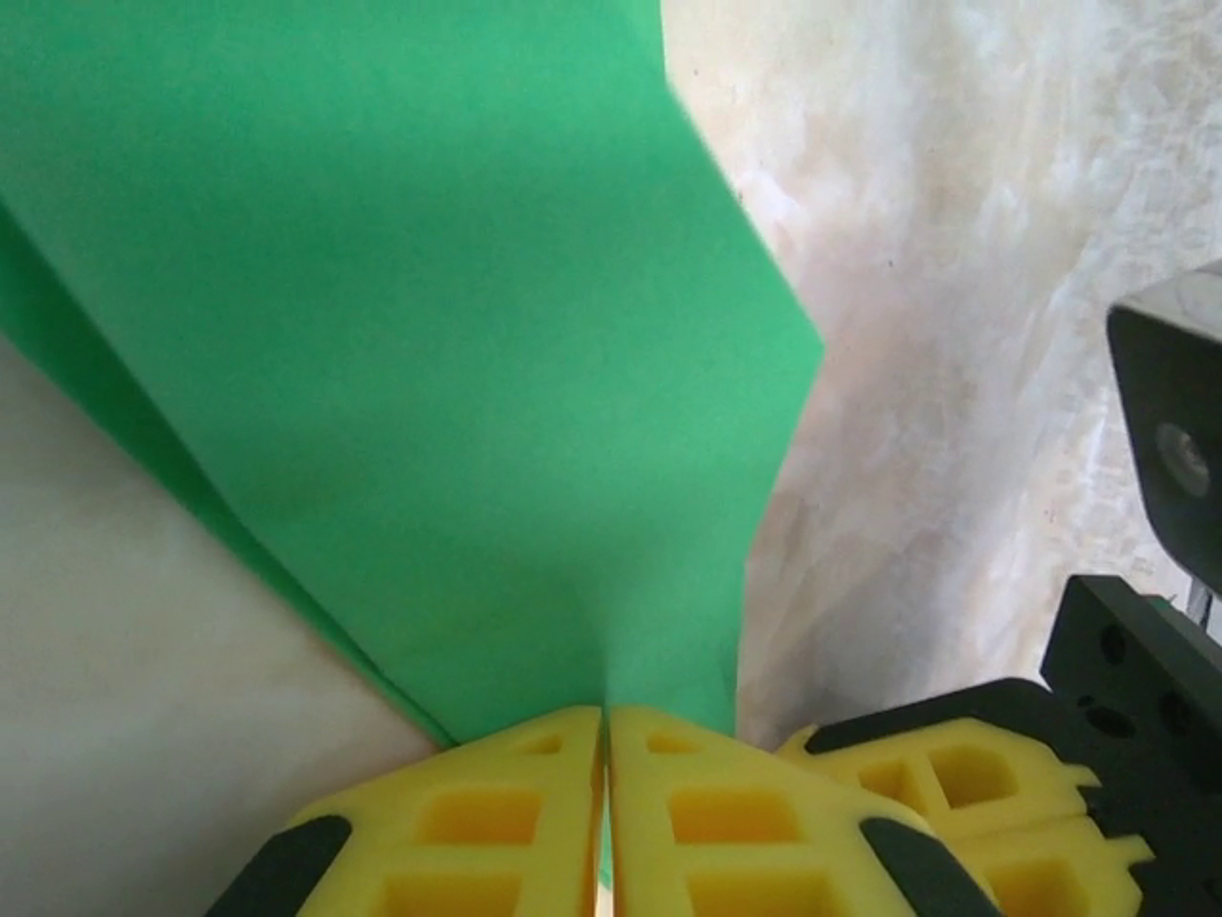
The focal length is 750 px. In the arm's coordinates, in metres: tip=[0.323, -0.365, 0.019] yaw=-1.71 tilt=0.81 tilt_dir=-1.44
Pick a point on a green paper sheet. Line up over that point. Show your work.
Green paper sheet: pixel (409, 281)
Where the gripper would land: (589, 730)
Gap right in the image ~ -0.023 m
Gap up in the image ~ 0.055 m
Image right, in the arm's axes = (cos(yaw), sin(yaw)) = (cos(-1.71), sin(-1.71)) = (-0.139, -0.990)
Image up, in the arm's axes = (-sin(yaw), cos(yaw)) = (0.990, -0.139)
Move = gap right * image right + gap up * image up = -0.023 * (-0.139, -0.990) + 0.055 * (0.990, -0.139) = (0.058, 0.015) m
New position = tip + move = (0.323, -0.365) + (0.058, 0.015) = (0.381, -0.350) m
Length of the move = sqrt(0.058**2 + 0.015**2) = 0.060 m
Lined up before moving (within 0.02 m)? 0.060 >= 0.02, so no
